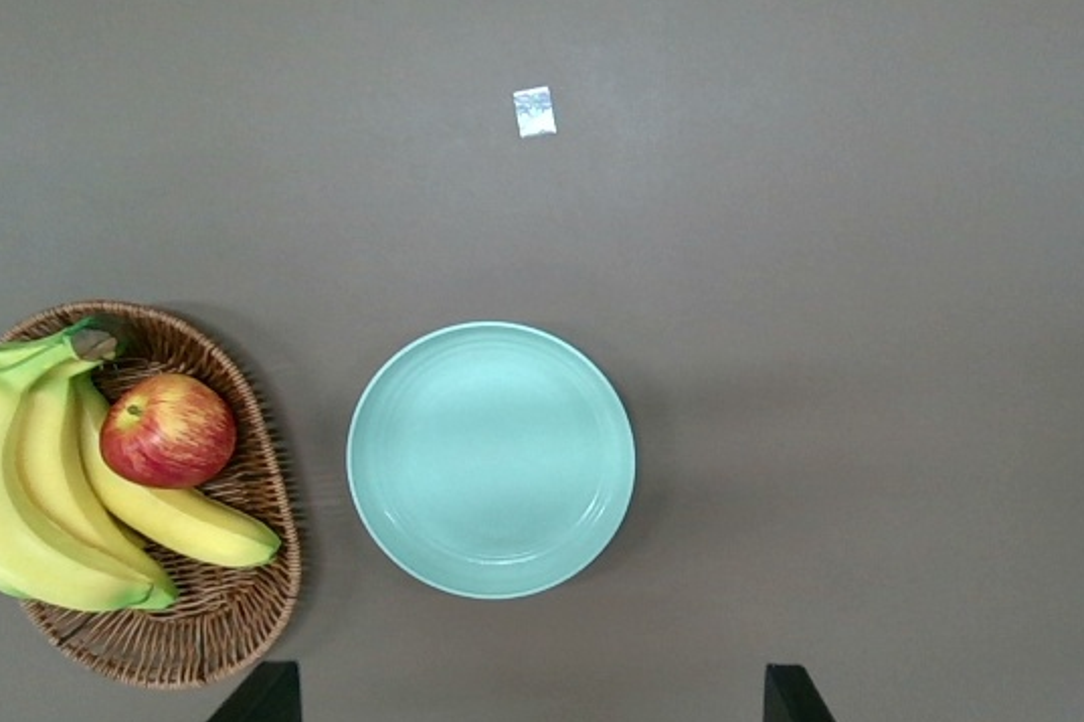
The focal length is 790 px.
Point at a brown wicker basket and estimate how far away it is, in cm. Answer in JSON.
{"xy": [229, 613], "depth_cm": 57.4}
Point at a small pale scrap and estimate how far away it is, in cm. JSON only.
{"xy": [534, 118], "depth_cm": 52.3}
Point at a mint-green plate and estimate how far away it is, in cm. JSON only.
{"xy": [490, 462], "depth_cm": 56.2}
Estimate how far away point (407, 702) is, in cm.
60.1
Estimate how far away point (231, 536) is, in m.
0.52
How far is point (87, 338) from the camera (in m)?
0.47
